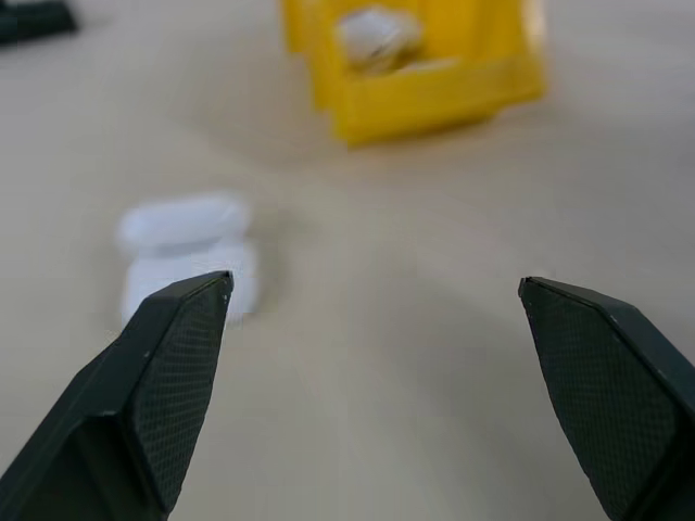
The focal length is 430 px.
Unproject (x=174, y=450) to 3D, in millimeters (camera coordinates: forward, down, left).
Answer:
(68, 30, 28)

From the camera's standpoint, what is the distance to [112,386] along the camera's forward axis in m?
0.06

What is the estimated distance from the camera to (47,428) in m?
0.06

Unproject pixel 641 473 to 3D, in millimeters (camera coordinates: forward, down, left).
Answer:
(62, 31, -43)

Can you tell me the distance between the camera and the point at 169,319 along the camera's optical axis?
0.07 meters

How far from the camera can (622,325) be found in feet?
0.22

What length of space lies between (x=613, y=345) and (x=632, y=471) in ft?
0.06

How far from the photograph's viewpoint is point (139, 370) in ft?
0.20

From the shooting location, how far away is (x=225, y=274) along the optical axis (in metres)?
0.10

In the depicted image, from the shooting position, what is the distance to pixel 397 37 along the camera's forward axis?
0.30m

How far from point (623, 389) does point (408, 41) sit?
29.7cm

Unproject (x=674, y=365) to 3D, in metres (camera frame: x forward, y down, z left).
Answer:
(0.061, 0.015, -0.048)

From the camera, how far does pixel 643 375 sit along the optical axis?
6.2 centimetres

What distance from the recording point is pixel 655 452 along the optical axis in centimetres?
5.9

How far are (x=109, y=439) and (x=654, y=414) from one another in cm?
7.6
